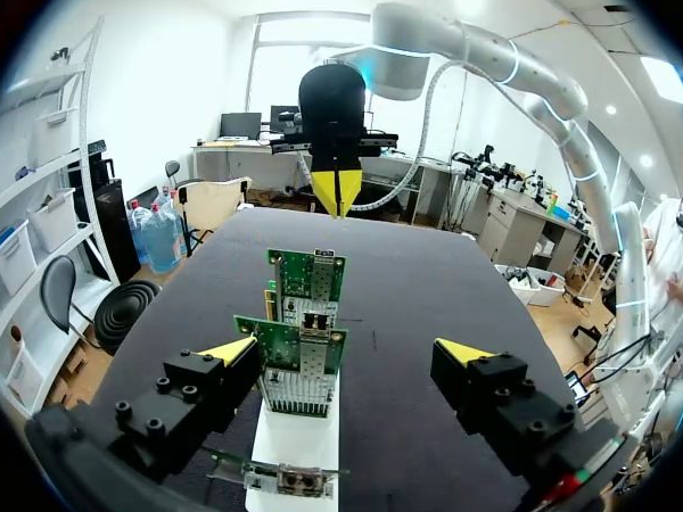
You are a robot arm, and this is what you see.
distance between the surface at 447,73 and the surface at 397,346 (cm)	316.7
the surface at 154,287 distance from the surface at 419,290 (cm)	79.0
the surface at 203,151 distance from the surface at 355,303 (cm)	291.6
the surface at 203,151 camera depth (cm)	233.9
measured depth of the surface at 154,287 (cm)	61.3
which nearer the surface at 355,303 or the surface at 203,312	surface at 203,312
front-most of the surface at 397,346, the surface at 419,290	surface at 397,346
the surface at 447,73 camera range (cm)	206.0
